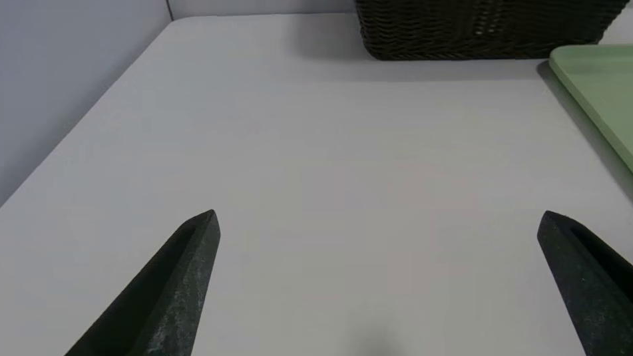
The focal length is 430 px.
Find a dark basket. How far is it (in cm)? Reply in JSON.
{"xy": [417, 26], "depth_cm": 40.6}
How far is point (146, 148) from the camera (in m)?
0.333
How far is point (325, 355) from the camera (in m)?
0.202
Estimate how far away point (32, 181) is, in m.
0.309
